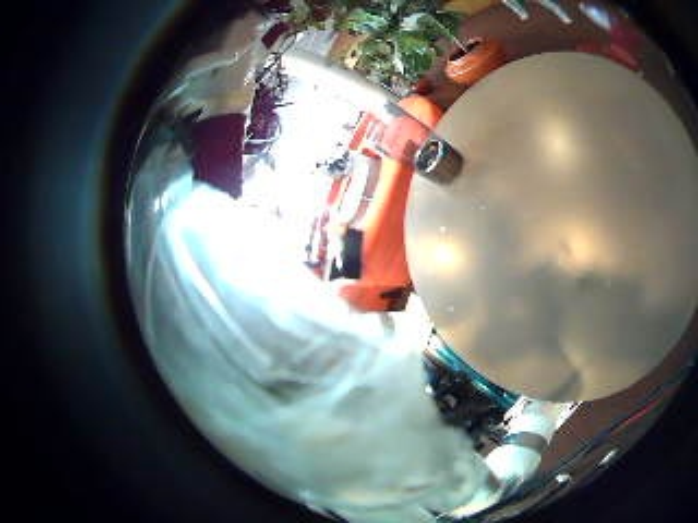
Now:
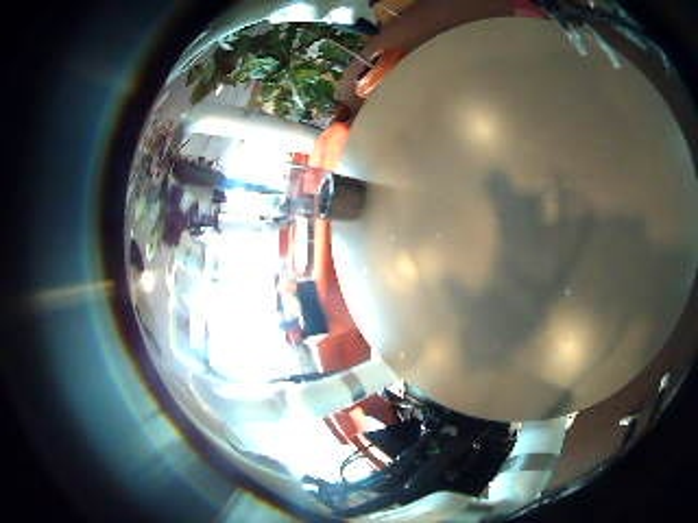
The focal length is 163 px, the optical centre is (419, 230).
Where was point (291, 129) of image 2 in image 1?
[372, 89]
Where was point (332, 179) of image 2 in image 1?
[441, 144]
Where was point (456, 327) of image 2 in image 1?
[513, 291]
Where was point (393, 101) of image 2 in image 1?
[502, 97]
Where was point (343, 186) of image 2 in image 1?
[450, 152]
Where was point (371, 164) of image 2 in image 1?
[472, 142]
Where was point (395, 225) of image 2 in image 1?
[485, 199]
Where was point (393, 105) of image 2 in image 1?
[502, 101]
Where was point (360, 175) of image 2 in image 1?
[461, 148]
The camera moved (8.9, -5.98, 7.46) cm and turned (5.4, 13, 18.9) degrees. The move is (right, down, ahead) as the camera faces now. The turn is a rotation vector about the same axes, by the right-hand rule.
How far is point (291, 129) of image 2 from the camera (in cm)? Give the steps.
Same point in image 1: (372, 89)
Lens distortion: too large to triangulate
Estimated depth ≈ 179.7 cm
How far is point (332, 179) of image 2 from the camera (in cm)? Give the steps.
Same point in image 1: (441, 144)
Lens distortion: too large to triangulate
Estimated depth ≈ 33.5 cm
